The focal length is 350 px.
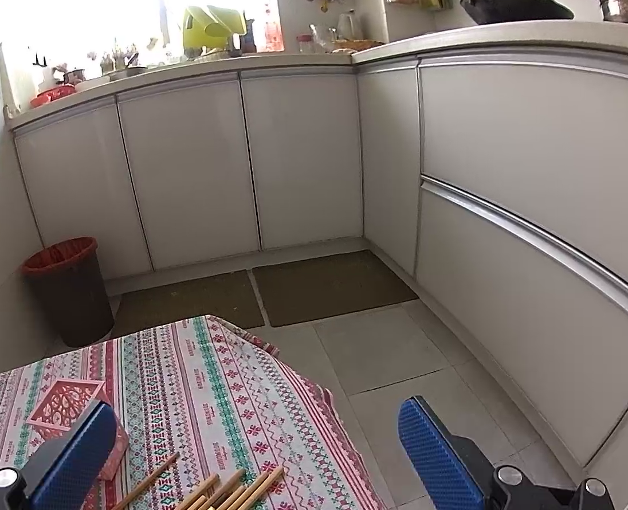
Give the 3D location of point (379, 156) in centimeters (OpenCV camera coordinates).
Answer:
(22.2, -32.9, 113.8)

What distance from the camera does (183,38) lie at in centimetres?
120.1

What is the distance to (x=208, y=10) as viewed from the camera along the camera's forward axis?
3.682 ft

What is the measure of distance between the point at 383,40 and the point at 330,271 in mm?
1068

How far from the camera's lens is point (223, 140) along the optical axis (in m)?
1.092

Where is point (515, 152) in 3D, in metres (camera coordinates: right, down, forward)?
(0.388, -0.204, 0.575)

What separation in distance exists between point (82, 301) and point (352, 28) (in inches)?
62.43

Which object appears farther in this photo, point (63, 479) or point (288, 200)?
point (288, 200)

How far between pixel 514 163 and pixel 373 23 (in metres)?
1.199

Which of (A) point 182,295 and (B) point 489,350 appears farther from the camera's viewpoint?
(A) point 182,295

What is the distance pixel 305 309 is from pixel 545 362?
71.9 centimetres

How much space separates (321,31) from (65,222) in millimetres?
1304

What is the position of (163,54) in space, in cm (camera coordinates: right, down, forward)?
(-67.3, -100.7, 140.7)

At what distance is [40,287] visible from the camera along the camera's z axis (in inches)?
32.03

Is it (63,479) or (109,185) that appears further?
(109,185)

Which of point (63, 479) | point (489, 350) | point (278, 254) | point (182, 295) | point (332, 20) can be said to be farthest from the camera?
point (332, 20)

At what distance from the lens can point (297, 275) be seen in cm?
128.6

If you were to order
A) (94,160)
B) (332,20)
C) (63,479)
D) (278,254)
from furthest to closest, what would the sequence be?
(332,20) > (278,254) > (94,160) > (63,479)

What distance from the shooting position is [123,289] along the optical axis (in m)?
1.185

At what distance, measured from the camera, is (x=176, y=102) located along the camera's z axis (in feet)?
3.268

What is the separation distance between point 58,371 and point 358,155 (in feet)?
3.723

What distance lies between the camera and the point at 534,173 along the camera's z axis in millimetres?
542

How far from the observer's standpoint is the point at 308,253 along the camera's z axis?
4.469 ft
